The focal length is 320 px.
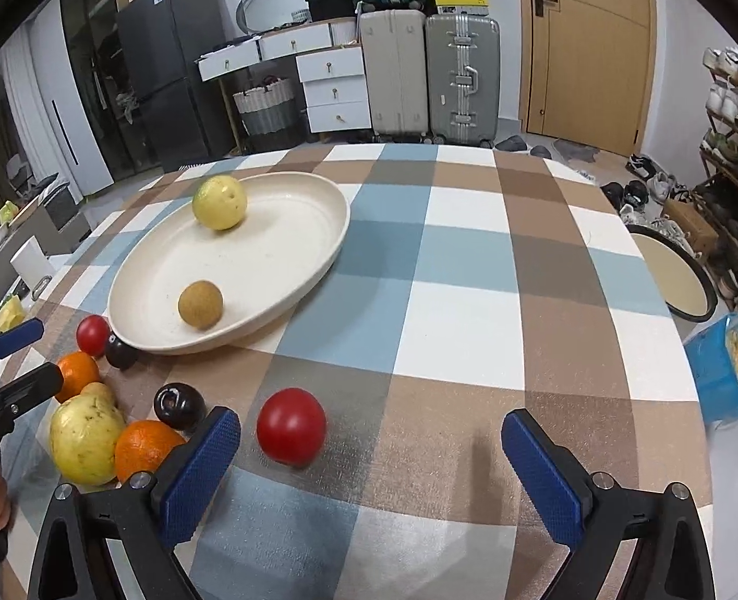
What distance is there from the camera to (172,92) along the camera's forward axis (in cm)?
140.1

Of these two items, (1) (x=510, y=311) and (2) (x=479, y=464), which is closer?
(2) (x=479, y=464)

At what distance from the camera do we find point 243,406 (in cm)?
14.6

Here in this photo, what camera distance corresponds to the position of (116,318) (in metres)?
0.171

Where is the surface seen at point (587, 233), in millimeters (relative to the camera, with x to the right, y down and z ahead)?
(178, -58, 215)

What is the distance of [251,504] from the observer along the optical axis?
111 mm

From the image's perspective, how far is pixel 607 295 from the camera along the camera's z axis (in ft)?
0.554

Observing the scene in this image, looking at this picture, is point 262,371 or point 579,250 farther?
point 579,250

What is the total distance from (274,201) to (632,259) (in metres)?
0.311

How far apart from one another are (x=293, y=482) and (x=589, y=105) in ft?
7.606

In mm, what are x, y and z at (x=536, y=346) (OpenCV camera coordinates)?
(88, 23, 151)

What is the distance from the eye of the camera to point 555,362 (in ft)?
0.467

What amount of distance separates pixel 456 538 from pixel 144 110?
2.545 metres

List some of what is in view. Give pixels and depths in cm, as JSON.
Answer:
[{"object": "tomato", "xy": [291, 433], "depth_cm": 10.9}]

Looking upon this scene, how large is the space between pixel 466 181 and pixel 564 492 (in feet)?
0.909

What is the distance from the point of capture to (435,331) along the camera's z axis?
0.542ft

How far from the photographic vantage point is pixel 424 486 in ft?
0.367

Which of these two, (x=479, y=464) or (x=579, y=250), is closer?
(x=479, y=464)
